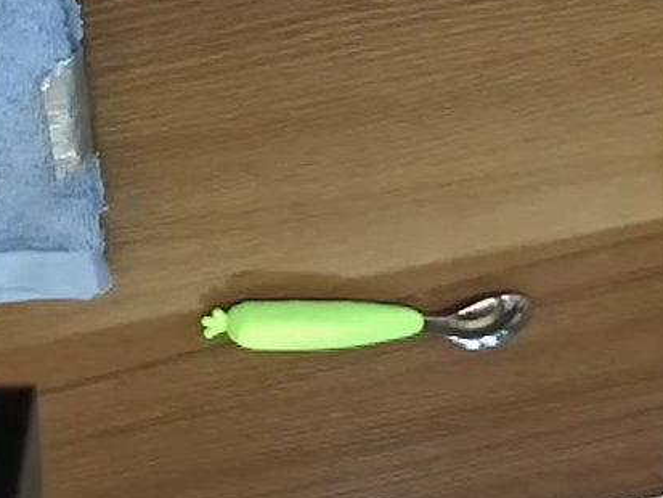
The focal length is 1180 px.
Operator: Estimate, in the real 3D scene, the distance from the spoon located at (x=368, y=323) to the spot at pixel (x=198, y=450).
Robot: Between the spoon located at (x=368, y=323) and the spot at pixel (x=198, y=450), the distance is 4.6 in.
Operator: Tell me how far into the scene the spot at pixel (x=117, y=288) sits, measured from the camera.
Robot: Looking through the camera, the spot at pixel (x=117, y=288) is about 20.7 in away.
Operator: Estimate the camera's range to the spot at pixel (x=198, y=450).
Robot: Along the camera's viewing axis, the spot at pixel (x=198, y=450) is 23.2 in out.
